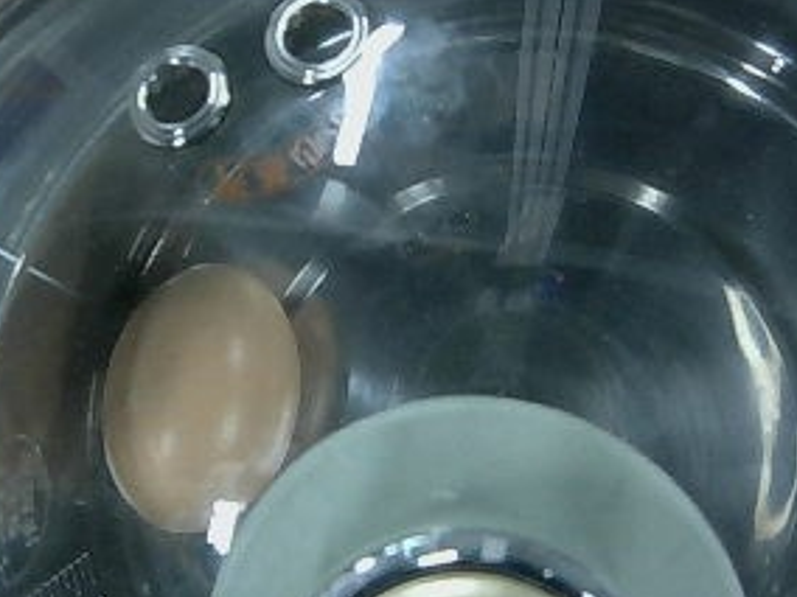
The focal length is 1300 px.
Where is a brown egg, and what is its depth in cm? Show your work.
Pixel: (203, 379)
Opposite edges: (202, 267), (202, 528)
Size in the image = 528 - 267 = 261 px
Physical size ~ 5.4 cm
Depth = focal length * physical size / size in the image = 1300 * 5.4 / 261 = 26.9 cm
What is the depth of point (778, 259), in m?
0.26
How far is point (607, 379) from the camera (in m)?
0.28
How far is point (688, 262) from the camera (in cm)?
26.7
